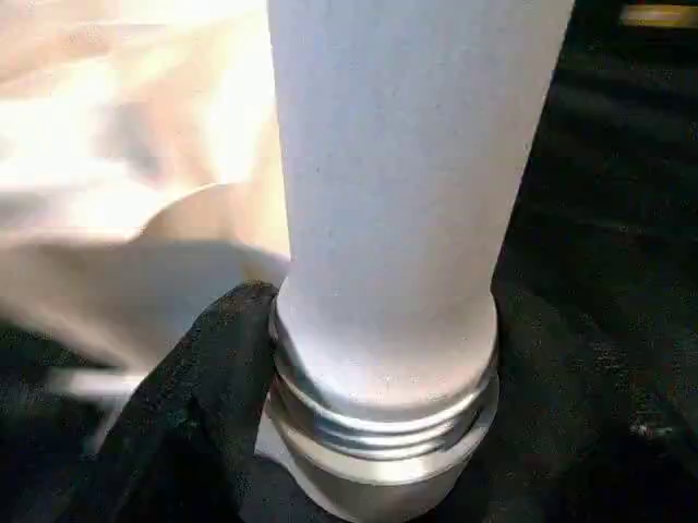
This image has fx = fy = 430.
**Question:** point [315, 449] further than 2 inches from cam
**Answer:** Yes

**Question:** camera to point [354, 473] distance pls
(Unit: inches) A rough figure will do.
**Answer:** 3 inches

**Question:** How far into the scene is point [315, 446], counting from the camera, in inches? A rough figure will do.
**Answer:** 4 inches

